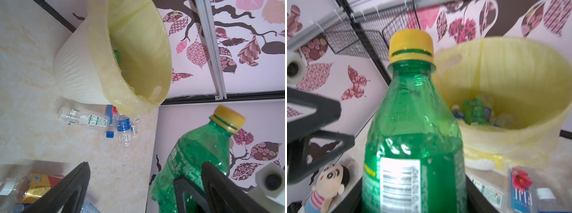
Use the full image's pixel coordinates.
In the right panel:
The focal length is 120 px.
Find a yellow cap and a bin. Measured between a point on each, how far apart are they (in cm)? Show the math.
Yellow cap: pixel (411, 43), depth: about 7.8 cm
Bin: pixel (525, 74), depth: about 29.7 cm
Offset in the image plane: about 27.9 cm
Depth offset = 29.7 - 7.8 = 21.9 cm
Distance = sqrt(offset in the image plane^2 + depth offset^2) = sqrt(27.9^2 + 21.9^2) = 35.5 cm
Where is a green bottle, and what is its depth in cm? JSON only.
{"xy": [473, 110], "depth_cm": 35.8}
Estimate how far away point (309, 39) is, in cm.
44.4
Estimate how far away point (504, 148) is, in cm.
20.6
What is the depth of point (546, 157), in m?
0.19
